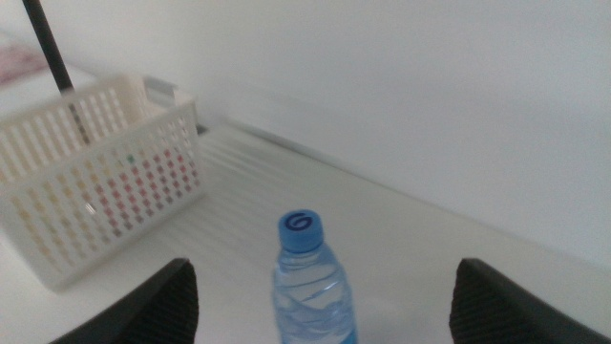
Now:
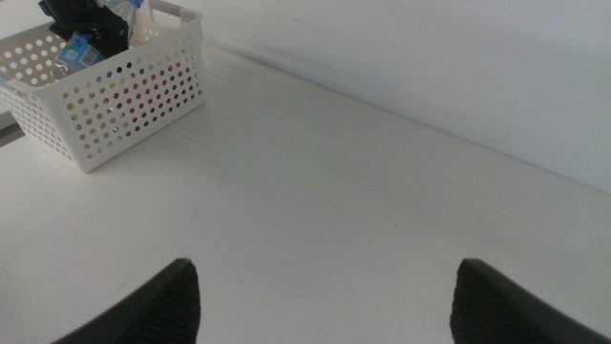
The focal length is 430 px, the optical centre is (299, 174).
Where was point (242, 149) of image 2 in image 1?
[242, 254]
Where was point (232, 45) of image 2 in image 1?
[245, 123]
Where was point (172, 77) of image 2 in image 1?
[161, 169]
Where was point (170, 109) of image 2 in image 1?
[160, 204]
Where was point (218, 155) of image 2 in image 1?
[211, 262]
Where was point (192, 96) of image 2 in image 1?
[188, 187]
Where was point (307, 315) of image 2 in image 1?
out of view
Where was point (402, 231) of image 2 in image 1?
out of view
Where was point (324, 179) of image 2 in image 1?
hidden
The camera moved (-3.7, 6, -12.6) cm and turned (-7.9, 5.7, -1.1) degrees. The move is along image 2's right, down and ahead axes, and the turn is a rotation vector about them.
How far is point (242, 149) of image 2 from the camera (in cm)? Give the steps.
In image 1: (242, 254)
Lens distortion: small
With the camera's turn undone = (242, 254) rotated by (7.9, -5.7, 1.1) degrees = (198, 193)
Shift in x = 198 - 242 = -44 px
Pixels from centre = 198 - 299 = -101 px
Depth = (focal length * move right - pixels from centre * move ahead) / shift = (430 * (-3.7) - (-101) * (-12.6)) / (-44) = (-1591 - 1272.6) / (-44) = -2863.6 / (-44) = 65.1 cm
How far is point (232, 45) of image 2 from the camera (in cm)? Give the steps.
In image 1: (245, 123)
Lens distortion: small
With the camera's turn undone = (245, 123) rotated by (7.9, -5.7, 1.1) degrees = (200, 58)
Shift in x = 200 - 232 = -32 px
Pixels from centre = 200 - 299 = -99 px
Depth = (focal length * move right - pixels from centre * move ahead) / shift = (430 * (-3.7) - (-99) * (-12.6)) / (-32) = (-1591 - 1247.4) / (-32) = -2838.4 / (-32) = 88.7 cm
